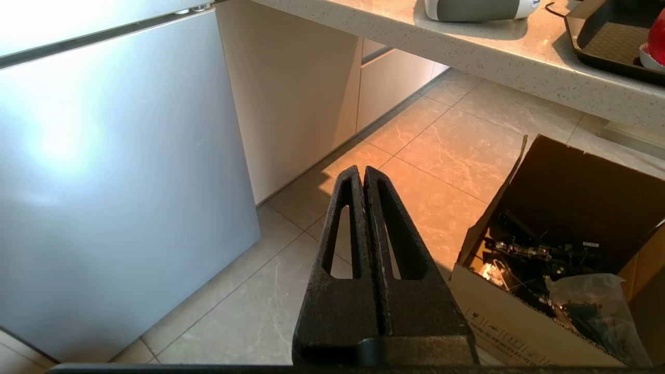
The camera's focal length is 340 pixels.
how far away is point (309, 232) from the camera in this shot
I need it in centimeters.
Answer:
Point (309, 232) sits about 124.1 centimeters away.
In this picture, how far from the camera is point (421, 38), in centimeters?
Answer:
Close to 47.7 centimeters.
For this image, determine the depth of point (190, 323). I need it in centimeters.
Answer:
It's roughly 99.8 centimeters from the lens.
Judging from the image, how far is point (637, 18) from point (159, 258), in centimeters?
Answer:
Best guess: 107.0 centimeters.
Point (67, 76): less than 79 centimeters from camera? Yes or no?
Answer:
Yes.
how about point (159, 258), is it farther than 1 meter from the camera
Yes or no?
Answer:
No.
